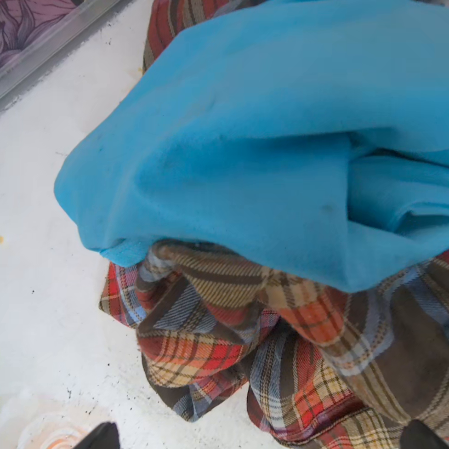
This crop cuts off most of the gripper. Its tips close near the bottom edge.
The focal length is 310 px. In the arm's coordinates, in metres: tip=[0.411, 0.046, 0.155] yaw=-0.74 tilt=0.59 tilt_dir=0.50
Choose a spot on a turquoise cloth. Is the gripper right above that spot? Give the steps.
Turquoise cloth: pixel (309, 142)
Going straight down, the gripper lands at: (225, 368)
Offset right in the picture ~ 0.010 m
Offset up in the picture ~ 0.082 m
Picture right, in the arm's axes = (cos(yaw), sin(yaw)) = (cos(-0.74), sin(-0.74)) = (0.738, -0.674)
Picture up, in the arm's axes = (-sin(yaw), cos(yaw)) = (0.674, 0.738)
Move = offset right * picture right + offset up * picture up = 0.010 * (0.738, -0.674) + 0.082 * (0.674, 0.738) = (0.063, 0.054) m
Target = tip + move = (0.411, 0.046) + (0.063, 0.054) = (0.474, 0.100) m
Distance to move = sqrt(0.063**2 + 0.054**2) = 0.083 m
Lined up (within 0.02 m)? 0.083 >= 0.02, so no
